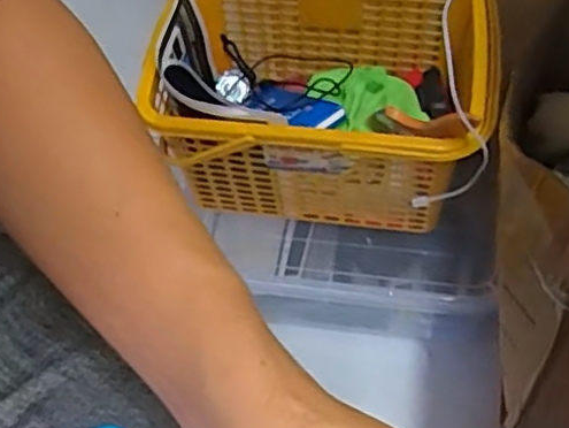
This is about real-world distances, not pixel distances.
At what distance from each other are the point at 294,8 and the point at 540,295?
0.446 metres

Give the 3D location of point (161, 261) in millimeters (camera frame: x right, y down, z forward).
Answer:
(-44, 17, 265)

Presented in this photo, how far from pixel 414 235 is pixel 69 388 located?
58.9cm

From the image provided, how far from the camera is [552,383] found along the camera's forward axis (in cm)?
62.6

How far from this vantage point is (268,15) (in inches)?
34.29

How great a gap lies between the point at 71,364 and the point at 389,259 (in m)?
0.556

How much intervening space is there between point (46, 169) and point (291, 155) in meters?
0.464

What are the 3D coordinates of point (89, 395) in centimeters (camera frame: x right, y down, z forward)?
(-8.7, 8.0, 32.8)

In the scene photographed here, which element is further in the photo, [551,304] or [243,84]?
[243,84]

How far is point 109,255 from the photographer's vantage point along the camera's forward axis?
26.9 cm

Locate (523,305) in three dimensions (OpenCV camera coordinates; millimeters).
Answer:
(208, 79, 632)

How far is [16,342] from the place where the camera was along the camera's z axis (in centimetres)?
34.4

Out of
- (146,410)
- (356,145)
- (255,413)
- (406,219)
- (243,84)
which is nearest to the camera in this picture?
(255,413)

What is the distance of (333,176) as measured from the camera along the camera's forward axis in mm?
756

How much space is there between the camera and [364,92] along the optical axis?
86.3 cm

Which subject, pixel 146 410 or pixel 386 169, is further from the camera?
pixel 386 169

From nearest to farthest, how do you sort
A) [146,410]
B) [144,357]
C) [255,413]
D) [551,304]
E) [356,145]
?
[255,413], [144,357], [146,410], [551,304], [356,145]

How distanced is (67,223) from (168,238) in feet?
0.136

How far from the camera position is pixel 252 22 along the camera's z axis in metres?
0.889

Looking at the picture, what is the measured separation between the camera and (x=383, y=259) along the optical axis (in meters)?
0.848

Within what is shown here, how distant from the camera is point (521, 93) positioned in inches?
31.32

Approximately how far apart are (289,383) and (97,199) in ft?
0.323

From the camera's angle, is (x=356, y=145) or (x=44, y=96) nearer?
(x=44, y=96)
